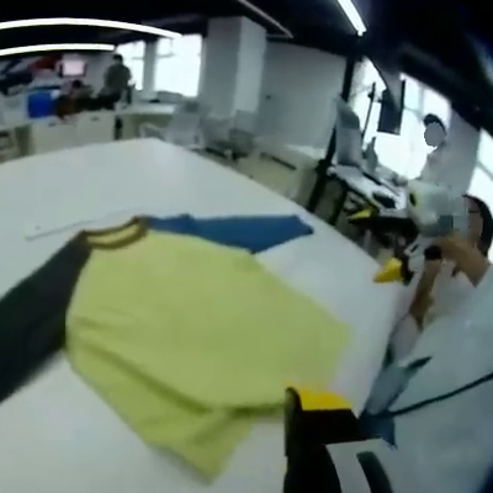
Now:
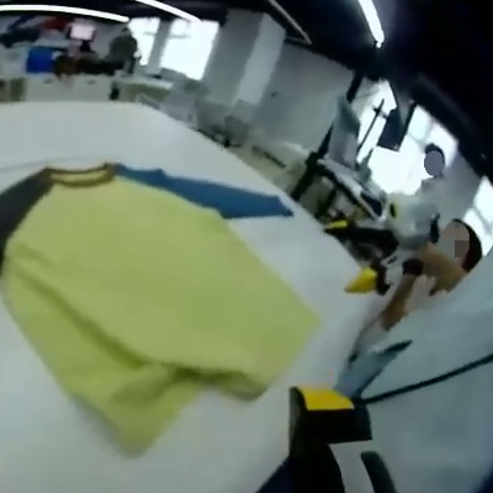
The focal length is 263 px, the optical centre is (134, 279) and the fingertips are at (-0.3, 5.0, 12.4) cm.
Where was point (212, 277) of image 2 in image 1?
[252, 318]
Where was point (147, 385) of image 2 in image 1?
[211, 426]
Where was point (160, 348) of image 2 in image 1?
[217, 392]
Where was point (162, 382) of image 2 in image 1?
[222, 422]
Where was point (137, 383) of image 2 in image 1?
[204, 427]
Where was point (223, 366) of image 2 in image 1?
[271, 400]
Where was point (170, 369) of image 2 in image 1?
[228, 410]
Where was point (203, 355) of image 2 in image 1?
[253, 392]
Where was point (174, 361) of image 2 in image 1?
[229, 403]
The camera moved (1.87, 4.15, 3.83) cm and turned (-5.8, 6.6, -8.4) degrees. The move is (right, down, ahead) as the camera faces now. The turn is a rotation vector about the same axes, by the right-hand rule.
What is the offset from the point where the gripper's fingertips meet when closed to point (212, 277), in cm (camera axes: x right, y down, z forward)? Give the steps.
In image 1: (252, 318)
Lens distortion: too large to triangulate
Estimated depth ≈ 32.2 cm
Right of the camera ≈ 9.9 cm
Down from the camera ≈ -0.2 cm
Offset = (right, down, depth) - fingertips = (9.9, -0.2, 32.2) - (-0.3, 5.0, 12.4) = (10.2, -5.2, 19.8) cm
Between the fingers? no
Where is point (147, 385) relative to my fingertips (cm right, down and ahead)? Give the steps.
In image 1: (211, 426)
Lens distortion: too large to triangulate
Estimated depth ≈ 20.4 cm
Right of the camera ≈ 1.1 cm
Down from the camera ≈ 8.7 cm
Offset = (right, down, depth) - fingertips = (1.1, 8.7, 20.4) - (-0.3, 5.0, 12.4) = (1.4, 3.7, 8.0) cm
Between the fingers? no
